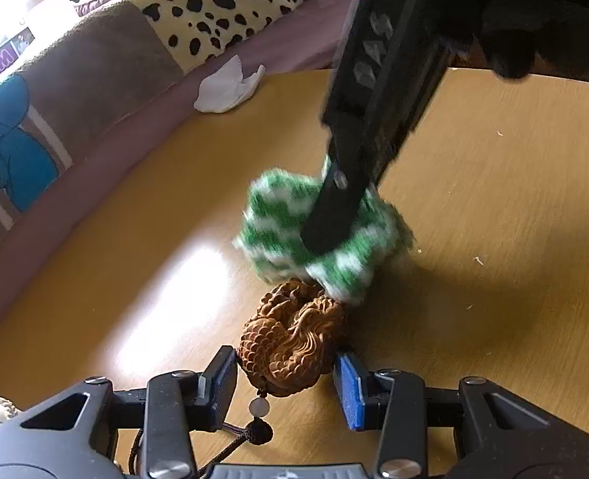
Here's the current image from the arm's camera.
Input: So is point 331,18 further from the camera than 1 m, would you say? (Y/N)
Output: N
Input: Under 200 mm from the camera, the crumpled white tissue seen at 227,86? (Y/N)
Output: N
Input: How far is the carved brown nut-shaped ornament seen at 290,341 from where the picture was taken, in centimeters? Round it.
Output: 14 cm
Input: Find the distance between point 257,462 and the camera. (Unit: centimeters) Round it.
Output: 14 cm
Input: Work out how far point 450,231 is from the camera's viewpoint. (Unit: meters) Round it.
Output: 0.19 m
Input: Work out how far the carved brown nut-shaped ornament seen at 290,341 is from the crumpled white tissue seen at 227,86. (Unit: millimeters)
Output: 374 mm
